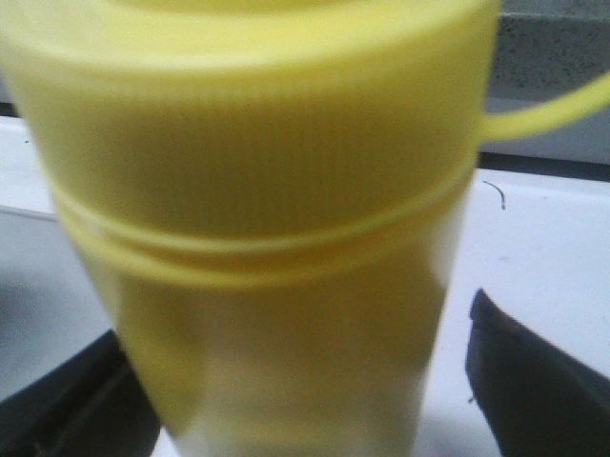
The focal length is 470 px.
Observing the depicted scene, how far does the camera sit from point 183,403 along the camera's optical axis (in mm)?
118

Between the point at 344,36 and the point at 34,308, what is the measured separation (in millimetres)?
156

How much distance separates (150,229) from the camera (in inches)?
5.30

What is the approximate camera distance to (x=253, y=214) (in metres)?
0.129

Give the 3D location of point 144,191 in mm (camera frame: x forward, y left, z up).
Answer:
(132, 44, 7)

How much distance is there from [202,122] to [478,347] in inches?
3.52

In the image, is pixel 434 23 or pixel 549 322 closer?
pixel 434 23

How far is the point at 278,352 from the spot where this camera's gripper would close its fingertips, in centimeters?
1.0

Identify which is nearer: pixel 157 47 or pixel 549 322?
pixel 157 47

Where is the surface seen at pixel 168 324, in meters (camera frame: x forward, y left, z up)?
(0.119, 0.034, -0.027)

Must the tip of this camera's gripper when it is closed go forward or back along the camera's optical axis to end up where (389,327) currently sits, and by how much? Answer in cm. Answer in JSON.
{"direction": "forward", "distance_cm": 3.2}

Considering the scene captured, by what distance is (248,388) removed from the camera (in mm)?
119

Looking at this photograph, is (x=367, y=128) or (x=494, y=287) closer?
(x=367, y=128)

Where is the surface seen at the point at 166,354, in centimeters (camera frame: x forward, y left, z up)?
(11.4, 3.3, -3.3)

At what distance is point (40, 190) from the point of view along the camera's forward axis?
0.277 m

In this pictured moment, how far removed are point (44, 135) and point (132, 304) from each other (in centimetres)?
8.3

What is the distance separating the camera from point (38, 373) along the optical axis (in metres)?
0.164

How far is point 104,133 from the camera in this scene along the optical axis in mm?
141

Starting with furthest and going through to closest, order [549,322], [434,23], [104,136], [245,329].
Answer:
[549,322], [434,23], [104,136], [245,329]

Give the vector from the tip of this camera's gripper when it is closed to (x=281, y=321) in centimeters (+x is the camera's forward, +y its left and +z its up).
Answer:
(0.5, 0.8, 0.5)

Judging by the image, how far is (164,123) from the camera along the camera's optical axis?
5.07 inches

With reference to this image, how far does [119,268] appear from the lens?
0.143m

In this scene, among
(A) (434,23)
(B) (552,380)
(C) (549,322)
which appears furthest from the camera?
(C) (549,322)

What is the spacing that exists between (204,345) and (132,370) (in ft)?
0.068

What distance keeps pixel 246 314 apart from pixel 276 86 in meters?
0.064

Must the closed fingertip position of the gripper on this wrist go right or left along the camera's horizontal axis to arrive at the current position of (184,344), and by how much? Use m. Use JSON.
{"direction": "left", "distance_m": 0.032}

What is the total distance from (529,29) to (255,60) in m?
0.168
